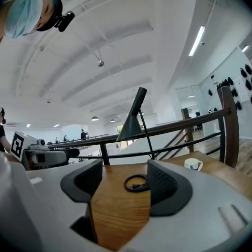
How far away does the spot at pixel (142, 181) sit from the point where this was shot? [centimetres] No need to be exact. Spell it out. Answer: forty-two centimetres
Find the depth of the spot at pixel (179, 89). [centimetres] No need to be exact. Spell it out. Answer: two hundred eighty-two centimetres
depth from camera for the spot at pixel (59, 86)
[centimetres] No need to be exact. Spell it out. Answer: two hundred seventy-three centimetres
